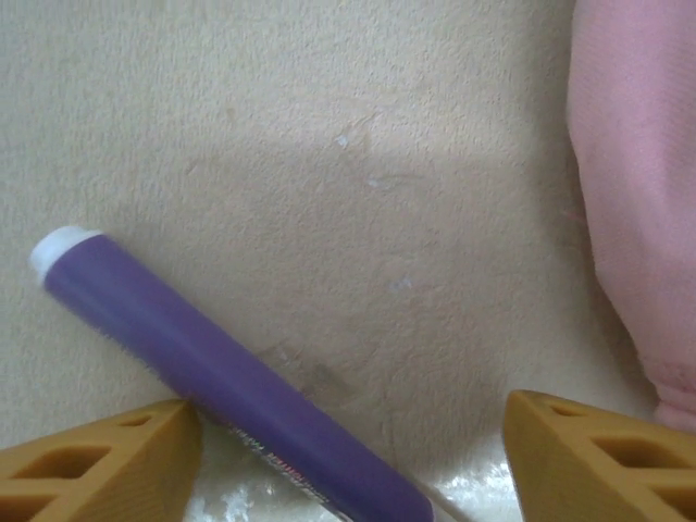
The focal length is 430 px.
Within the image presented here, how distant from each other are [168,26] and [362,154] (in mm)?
49

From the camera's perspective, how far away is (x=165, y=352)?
80 mm

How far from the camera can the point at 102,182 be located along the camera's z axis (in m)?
0.089

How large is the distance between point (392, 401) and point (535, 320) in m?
0.039

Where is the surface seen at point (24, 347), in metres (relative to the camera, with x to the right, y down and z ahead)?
(-0.068, 0.018, 0.090)

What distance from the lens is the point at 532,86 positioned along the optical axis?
9.8cm

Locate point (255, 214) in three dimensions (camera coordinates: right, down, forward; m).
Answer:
(-0.019, -0.010, 0.093)

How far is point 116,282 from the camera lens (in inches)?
3.12

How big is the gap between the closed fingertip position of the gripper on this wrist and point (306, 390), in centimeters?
1.2

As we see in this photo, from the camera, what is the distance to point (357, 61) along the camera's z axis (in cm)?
9.3

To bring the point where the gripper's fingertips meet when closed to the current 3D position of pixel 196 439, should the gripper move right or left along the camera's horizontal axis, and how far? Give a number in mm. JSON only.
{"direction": "left", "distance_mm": 35}

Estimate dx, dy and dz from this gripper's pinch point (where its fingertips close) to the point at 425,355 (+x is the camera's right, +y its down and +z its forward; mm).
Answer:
(17, -13, 5)

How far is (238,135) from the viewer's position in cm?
9.1

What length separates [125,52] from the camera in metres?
0.089

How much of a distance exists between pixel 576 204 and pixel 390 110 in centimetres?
4.9

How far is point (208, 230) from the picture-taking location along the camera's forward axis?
0.092 meters

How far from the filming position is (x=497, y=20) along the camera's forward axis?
0.096 meters

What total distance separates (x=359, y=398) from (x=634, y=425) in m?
0.053

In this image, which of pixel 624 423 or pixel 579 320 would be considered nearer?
pixel 624 423

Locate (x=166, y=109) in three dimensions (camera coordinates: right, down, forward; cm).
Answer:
(-3.8, -3.2, 9.0)

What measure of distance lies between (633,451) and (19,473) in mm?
99

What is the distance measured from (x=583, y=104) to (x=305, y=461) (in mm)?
93
